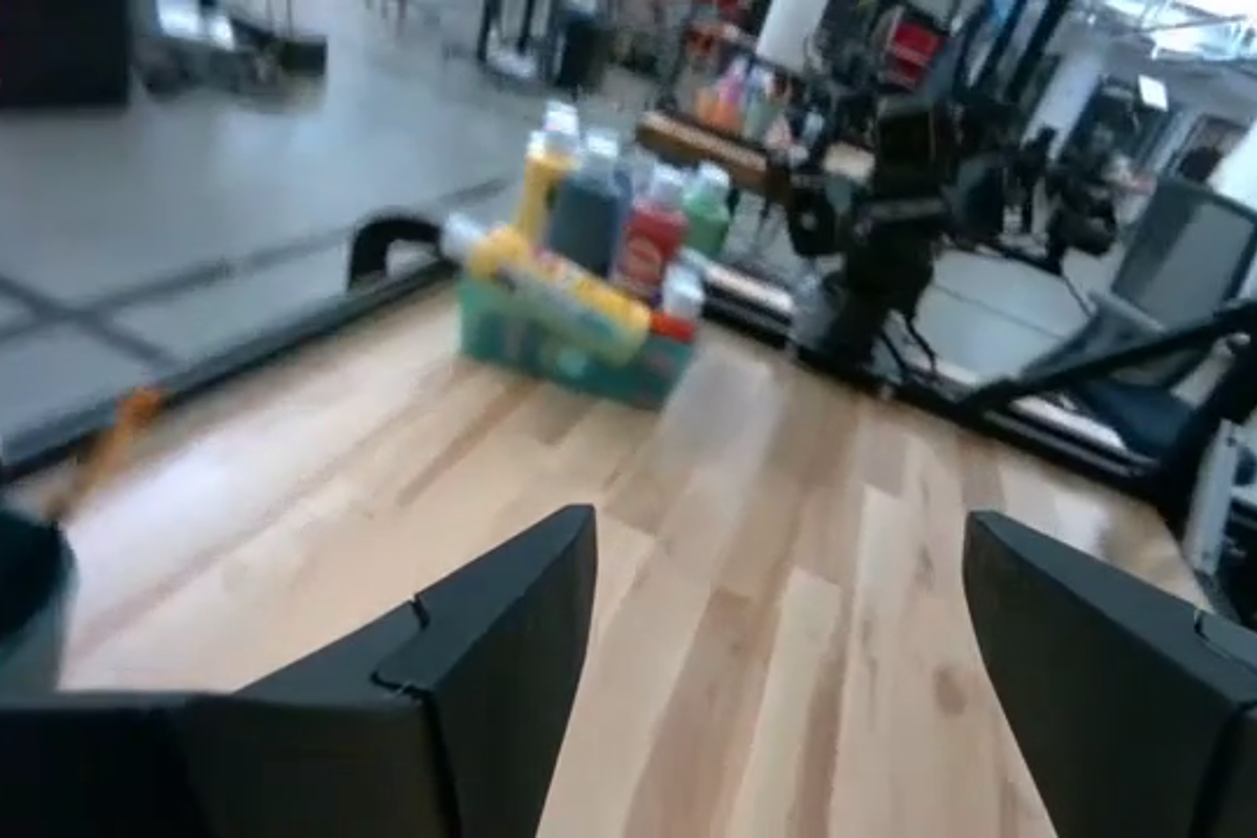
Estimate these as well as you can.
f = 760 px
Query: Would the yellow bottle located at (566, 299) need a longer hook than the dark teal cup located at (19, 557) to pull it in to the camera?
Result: Yes
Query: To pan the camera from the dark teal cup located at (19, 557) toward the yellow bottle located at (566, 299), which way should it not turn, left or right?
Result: Left
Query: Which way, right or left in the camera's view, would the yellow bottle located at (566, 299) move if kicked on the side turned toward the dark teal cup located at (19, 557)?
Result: Right
